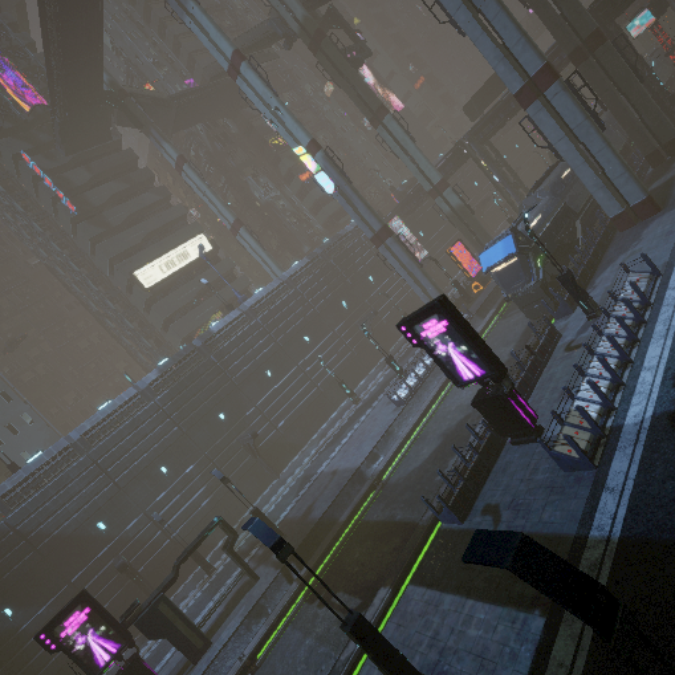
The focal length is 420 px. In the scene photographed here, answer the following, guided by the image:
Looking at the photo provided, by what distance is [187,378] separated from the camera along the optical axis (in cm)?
3637

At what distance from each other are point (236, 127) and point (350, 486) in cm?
5889

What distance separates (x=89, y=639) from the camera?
18334mm

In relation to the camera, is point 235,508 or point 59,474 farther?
point 235,508

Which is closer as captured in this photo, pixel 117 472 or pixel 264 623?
pixel 264 623

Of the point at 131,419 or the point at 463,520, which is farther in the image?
the point at 131,419

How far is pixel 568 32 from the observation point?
96.9 ft

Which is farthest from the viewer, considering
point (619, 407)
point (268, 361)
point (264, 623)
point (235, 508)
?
point (268, 361)

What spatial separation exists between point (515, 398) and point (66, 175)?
55.0 metres

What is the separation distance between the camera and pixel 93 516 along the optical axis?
30200 mm

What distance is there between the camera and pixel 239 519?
34.8m

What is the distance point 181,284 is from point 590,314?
45911mm

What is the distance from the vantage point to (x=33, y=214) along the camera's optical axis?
164 ft

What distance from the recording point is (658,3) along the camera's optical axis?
37511 millimetres

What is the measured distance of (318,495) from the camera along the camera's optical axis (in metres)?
25.8

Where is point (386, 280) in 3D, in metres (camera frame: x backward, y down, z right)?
(-51.23, -6.78, 5.87)

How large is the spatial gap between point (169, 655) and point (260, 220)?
54452 mm

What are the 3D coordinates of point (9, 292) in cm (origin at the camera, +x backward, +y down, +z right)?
(-6608, -690, -5083)

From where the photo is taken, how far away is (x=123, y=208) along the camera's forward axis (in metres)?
51.1

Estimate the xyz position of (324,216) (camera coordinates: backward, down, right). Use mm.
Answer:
(-64281, -18035, -2026)

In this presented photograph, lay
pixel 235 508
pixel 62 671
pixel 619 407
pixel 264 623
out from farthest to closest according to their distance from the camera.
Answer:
pixel 235 508 → pixel 62 671 → pixel 264 623 → pixel 619 407

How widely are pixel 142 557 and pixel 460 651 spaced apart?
2814 centimetres

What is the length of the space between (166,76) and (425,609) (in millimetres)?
70269
